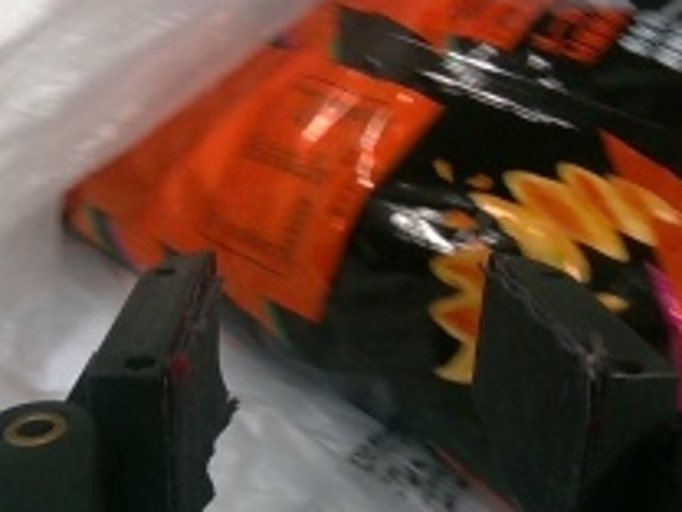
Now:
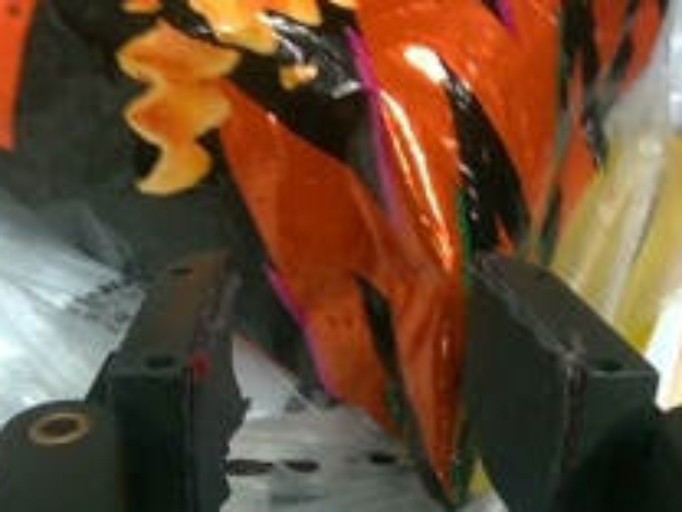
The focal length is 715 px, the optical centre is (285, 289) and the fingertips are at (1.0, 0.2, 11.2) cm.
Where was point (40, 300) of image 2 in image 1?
[329, 451]
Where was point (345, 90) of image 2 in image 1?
[649, 321]
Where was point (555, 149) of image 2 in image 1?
out of view
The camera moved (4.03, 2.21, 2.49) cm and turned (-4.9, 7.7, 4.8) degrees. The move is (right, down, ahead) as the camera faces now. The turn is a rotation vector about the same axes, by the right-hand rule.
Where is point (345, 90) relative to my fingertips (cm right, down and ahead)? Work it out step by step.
Match in image 1: (649, 321)
Lens distortion: small
Corrected for the turn = (649, 321) rotated by (4.9, -7.7, -4.8) degrees = (534, 235)
Disparity in x = 534 - 345 = 189 px
Pixels from centre = 534 - 285 = 249 px
Depth = (focal length * move right - pixels from centre * move ahead) / disparity = (715 * 4.03 - 249 * 2.49) / 189 = (2881.45 - 620.01) / 189 = 2261.44 / 189 = 12.0 cm
Right of the camera = (x - centre x) * depth / focal length = (345 - 285) * 12.0 / 715 = 1.0 cm
Down from the camera = (y - centre y) * depth / focal length = (90 - 289) * 12.0 / 715 = -3.3 cm
Offset = (right, down, depth) - fingertips = (1.0, -3.3, 12.0) - (1.0, 0.2, 11.2) = (0.0, -3.5, 0.8) cm
Between the fingers? no
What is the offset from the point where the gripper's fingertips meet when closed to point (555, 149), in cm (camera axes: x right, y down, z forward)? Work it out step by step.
Match in image 1: out of view, so can't triangulate
Estimated depth: about 13.4 cm
Right of the camera = (x - centre x) * depth / focal length = (555 - 285) * 13.4 / 715 = 5.1 cm
Down from the camera = (y - centre y) * depth / focal length = (149 - 289) * 13.4 / 715 = -2.6 cm
Offset = (right, down, depth) - fingertips = (5.1, -2.6, 13.4) - (1.0, 0.2, 11.2) = (4.1, -2.8, 2.2) cm
Between the fingers? no
